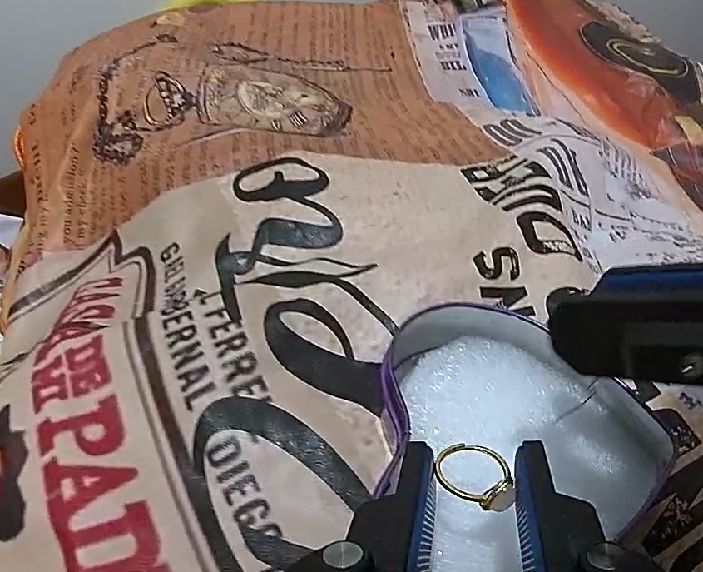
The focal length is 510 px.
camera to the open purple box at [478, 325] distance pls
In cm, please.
17.6 cm from the camera.
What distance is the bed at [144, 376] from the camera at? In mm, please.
It's 184 mm away.
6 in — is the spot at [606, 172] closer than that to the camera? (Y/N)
N
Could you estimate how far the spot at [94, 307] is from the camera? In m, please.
Depth: 0.238 m.
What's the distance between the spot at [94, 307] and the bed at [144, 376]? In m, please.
They're about 0.079 m apart.
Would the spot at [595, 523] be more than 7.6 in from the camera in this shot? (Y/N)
N
